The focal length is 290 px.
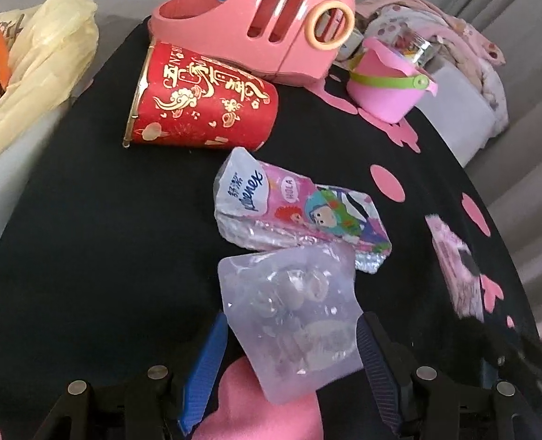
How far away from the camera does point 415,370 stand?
2.79 inches

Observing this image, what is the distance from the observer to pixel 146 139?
0.461ft

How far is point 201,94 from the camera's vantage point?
136mm

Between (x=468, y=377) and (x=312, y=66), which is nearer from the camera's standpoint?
(x=468, y=377)

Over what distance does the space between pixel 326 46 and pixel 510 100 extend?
0.850 m

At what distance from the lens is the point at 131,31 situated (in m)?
0.456

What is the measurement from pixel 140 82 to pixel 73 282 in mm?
95

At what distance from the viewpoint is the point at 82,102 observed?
0.165 meters

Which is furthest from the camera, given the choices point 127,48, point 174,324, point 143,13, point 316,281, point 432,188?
point 143,13

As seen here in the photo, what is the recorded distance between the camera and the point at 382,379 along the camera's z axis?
7.7 cm

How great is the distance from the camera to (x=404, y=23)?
0.544m

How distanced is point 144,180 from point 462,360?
0.821ft

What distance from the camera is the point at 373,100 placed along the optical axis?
0.330 metres

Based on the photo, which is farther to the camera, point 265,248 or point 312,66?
point 312,66

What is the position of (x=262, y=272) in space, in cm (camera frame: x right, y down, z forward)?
(-0.4, 2.5, 13.7)

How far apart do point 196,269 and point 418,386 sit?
0.347 feet

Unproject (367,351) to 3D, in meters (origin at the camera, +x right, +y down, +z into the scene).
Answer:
(0.036, 0.050, 0.097)

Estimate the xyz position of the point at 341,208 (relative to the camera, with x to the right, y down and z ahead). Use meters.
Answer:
(0.049, -0.008, 0.194)

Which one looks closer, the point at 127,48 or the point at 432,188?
the point at 127,48

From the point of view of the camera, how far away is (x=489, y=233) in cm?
31.9

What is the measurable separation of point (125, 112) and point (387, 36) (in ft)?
2.229

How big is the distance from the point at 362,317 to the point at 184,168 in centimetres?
12.8

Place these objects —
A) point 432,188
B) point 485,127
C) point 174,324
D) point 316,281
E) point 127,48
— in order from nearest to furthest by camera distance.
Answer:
point 174,324 < point 316,281 < point 127,48 < point 432,188 < point 485,127
